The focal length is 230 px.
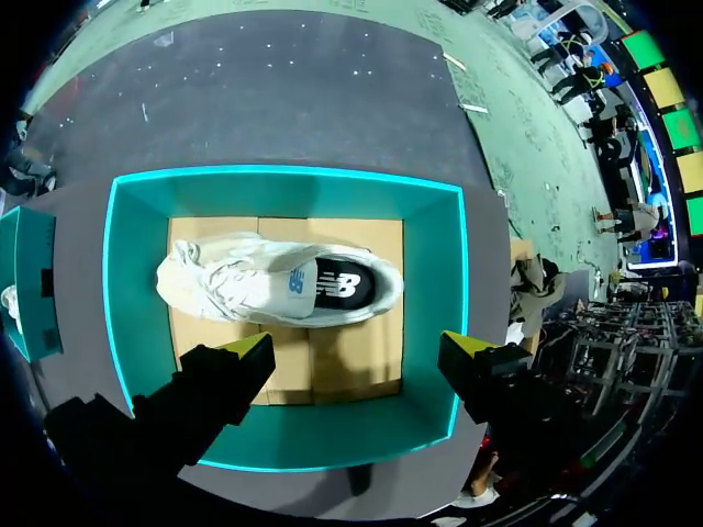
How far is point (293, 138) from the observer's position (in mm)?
1108

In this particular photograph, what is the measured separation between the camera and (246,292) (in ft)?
0.627

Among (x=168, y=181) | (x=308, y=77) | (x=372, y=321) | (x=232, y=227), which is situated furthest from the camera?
(x=308, y=77)

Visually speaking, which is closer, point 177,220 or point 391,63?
point 177,220

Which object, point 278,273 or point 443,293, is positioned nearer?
point 278,273

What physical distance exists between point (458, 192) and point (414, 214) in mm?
94

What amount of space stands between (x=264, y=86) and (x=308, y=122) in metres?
0.407

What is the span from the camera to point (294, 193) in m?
0.222

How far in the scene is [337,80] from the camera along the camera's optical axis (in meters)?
1.197

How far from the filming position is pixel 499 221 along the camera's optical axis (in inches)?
16.90

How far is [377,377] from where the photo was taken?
32.2cm

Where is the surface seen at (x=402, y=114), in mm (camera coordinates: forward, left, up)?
(1310, -300, 899)

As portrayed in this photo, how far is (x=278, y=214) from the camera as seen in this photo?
28.6 centimetres

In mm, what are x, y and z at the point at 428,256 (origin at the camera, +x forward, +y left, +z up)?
(282, -90, -5)

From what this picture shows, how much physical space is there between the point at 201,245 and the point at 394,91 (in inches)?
63.50

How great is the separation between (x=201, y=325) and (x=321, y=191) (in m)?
0.244

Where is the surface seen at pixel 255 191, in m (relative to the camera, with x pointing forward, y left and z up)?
(0.209, 0.099, 0.060)

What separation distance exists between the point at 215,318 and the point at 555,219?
2.785 meters

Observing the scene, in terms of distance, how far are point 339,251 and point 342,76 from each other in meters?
1.514

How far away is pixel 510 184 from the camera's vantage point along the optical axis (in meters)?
1.549

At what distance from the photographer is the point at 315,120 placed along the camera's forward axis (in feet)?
3.757

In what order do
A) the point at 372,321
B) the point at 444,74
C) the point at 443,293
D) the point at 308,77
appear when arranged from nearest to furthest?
1. the point at 443,293
2. the point at 372,321
3. the point at 308,77
4. the point at 444,74

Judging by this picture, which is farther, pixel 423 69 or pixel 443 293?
pixel 423 69
